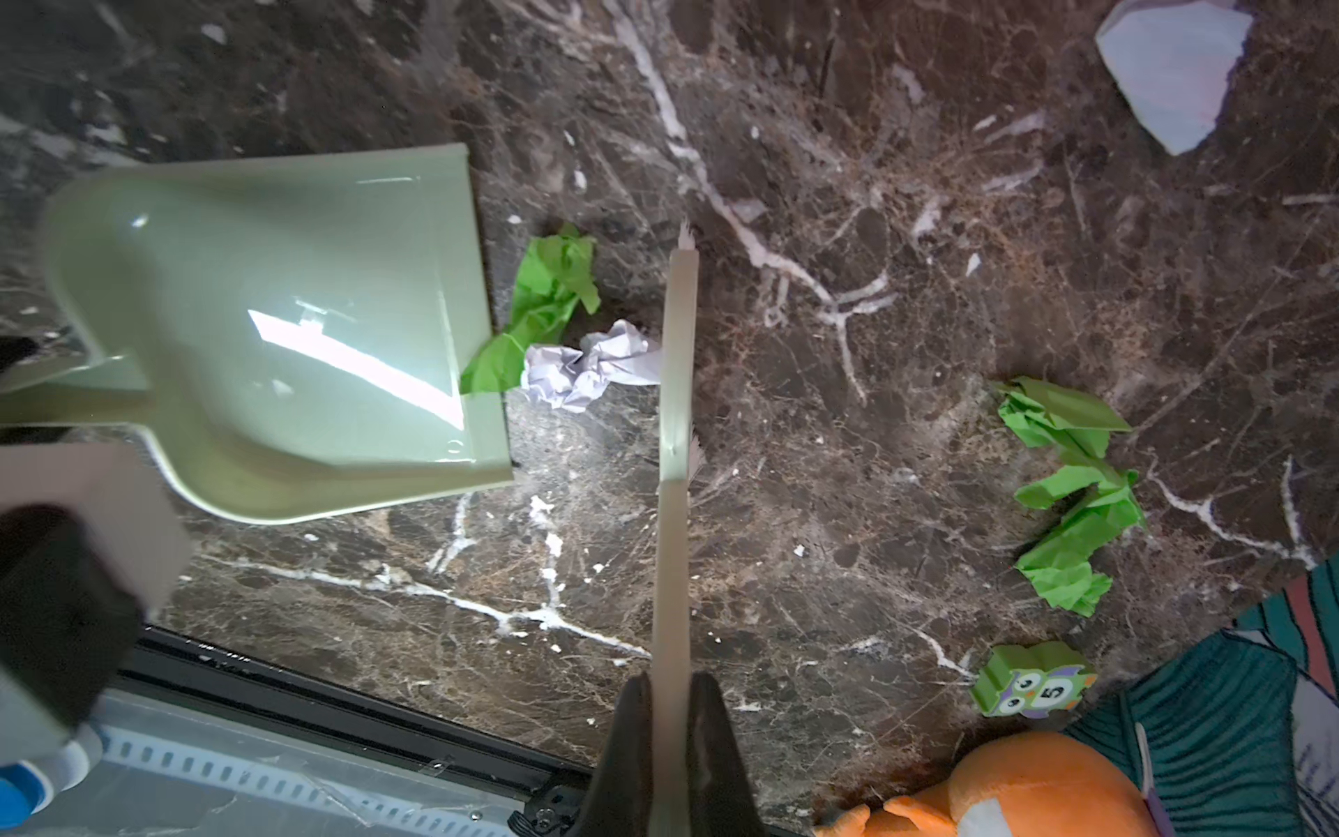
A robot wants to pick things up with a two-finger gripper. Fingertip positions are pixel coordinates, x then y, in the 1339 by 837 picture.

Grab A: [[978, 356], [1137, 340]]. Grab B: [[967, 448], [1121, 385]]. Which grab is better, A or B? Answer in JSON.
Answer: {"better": "B", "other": "misses"}

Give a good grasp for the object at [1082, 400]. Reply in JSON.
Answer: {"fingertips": [[981, 494], [1096, 366]]}

